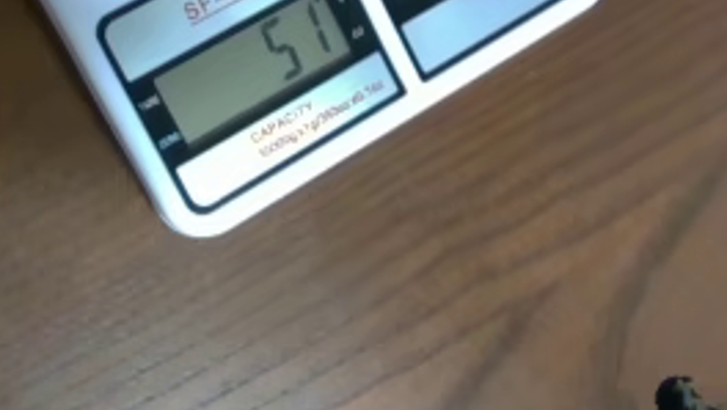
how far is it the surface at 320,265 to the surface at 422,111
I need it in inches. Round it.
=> They're about 2 in apart.
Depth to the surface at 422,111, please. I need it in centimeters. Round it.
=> About 26 cm.
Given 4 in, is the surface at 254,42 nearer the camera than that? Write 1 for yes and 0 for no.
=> 0
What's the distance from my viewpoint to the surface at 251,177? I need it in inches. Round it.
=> 9 in.
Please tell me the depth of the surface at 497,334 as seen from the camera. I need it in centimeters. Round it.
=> Maybe 27 cm.
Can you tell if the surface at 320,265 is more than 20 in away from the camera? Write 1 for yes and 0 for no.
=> 0
